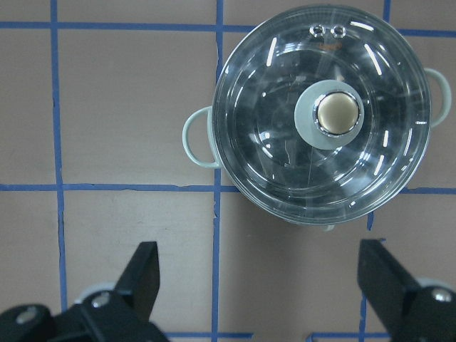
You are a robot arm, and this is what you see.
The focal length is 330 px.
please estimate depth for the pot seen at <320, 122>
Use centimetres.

That's 30.3 centimetres.

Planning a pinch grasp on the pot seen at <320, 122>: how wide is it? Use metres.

It measures about 0.238 metres.

